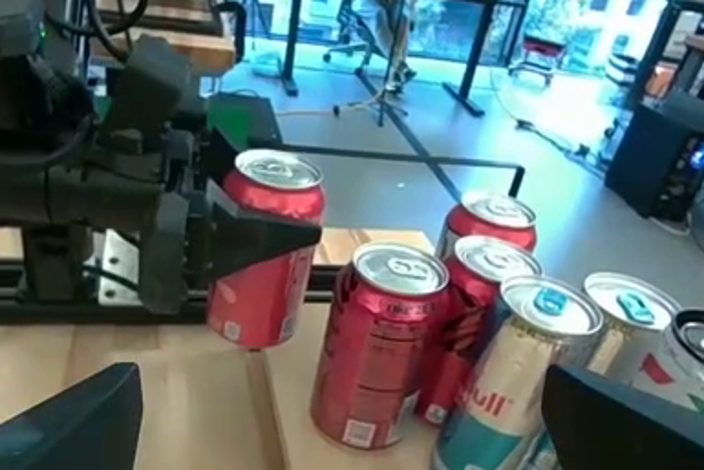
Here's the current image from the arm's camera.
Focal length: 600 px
- To measure how far the Coke Zero can at (x=485, y=260) is from the gripper, holding the tape's zero end at the Coke Zero can at (x=485, y=260), which way would the tape run as seen from the camera, right or left?
- Left
- From the camera's view, which side of the gripper, left or right, is the same side the Coke Zero can at (x=485, y=260) is on?
- Right
